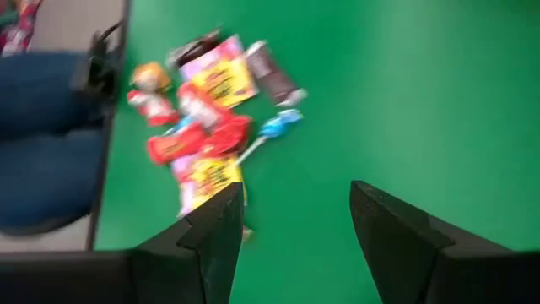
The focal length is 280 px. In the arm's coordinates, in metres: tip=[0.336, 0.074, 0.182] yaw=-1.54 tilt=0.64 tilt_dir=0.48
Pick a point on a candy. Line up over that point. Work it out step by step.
Candy: at (202, 127)
Going straight down, the gripper lands at: (334, 205)
Error right in the picture ≈ -0.144 m
Error up in the picture ≈ 0.089 m
Picture right, in the arm's axes = (cos(yaw), sin(yaw)) = (cos(-1.54), sin(-1.54)) = (0.031, -1.000)
Picture up, in the arm's axes = (-sin(yaw), cos(yaw)) = (1.000, 0.031)
Move = error right × picture right + error up × picture up = -0.144 × (0.031, -1.000) + 0.089 × (1.000, 0.031) = (0.085, 0.147) m
New position = tip + move = (0.336, 0.074) + (0.085, 0.147) = (0.421, 0.221) m
Length of the move = √(0.085² + 0.147²) = 0.170 m
Lined up to begin with (within 0.02 m)? 0.170 ≥ 0.02, so no
